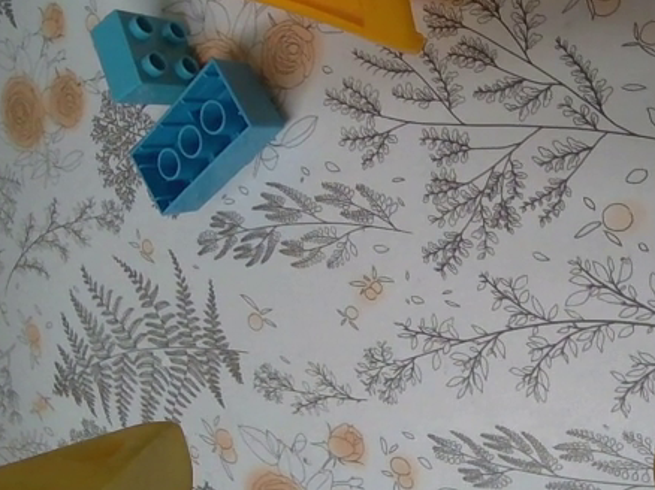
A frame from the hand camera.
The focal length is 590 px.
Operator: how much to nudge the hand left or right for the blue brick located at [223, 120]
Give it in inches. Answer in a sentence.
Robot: Centering the tool tip on the blue brick located at [223, 120] calls for a sideways translation of 2.9 inches to the left.
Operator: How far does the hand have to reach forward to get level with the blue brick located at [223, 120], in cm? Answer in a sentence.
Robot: Moving straight along its axis, the tool tip reaches the level of the blue brick located at [223, 120] after 14.7 centimetres.
